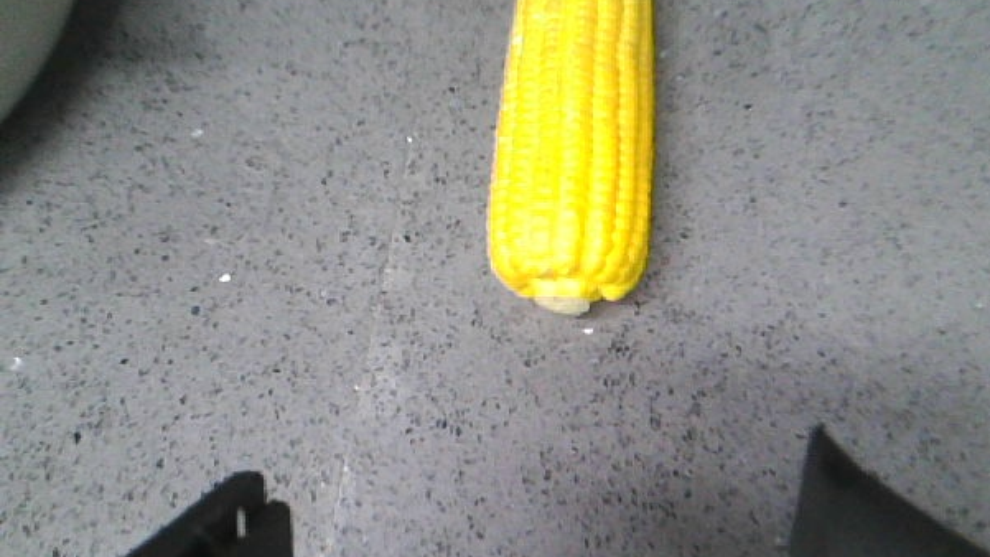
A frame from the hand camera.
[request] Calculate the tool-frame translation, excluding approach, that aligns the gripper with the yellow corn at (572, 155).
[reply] You'd move 1.1cm right and 2.7cm up.
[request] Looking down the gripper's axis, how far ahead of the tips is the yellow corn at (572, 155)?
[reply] I'd say 14.6cm.
